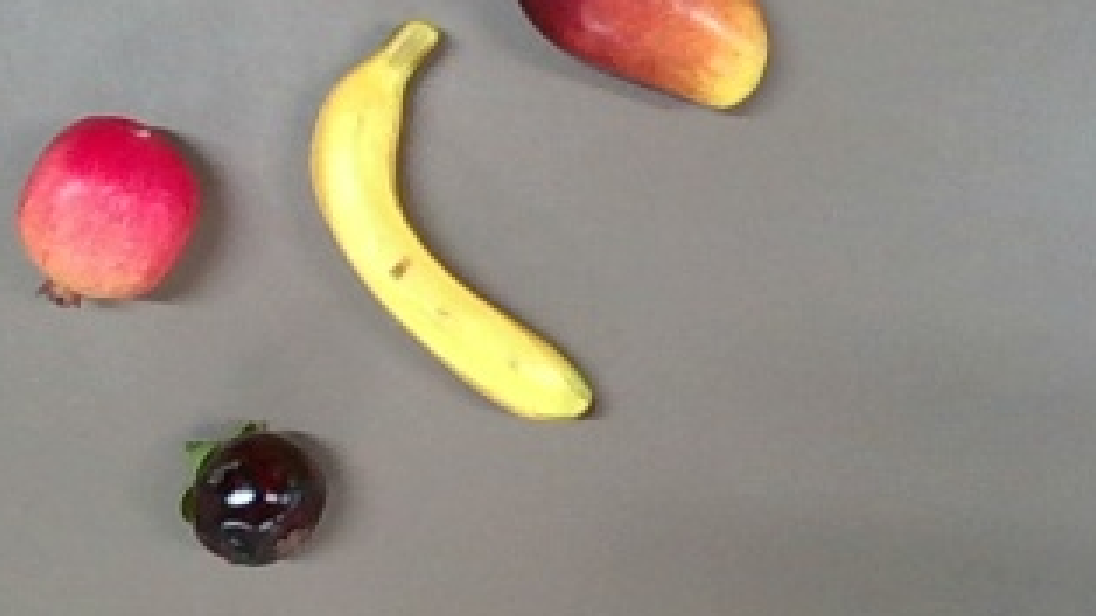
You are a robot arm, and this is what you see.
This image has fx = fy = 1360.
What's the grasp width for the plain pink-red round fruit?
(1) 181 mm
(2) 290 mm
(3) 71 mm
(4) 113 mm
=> 3
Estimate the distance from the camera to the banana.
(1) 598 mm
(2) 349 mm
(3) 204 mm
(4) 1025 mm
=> 1
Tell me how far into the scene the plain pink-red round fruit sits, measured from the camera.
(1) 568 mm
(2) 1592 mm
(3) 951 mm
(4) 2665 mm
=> 1
